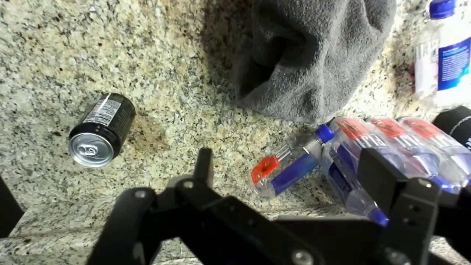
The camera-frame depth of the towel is 31.9 cm.
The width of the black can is 6.1 cm.
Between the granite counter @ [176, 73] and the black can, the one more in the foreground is the black can.
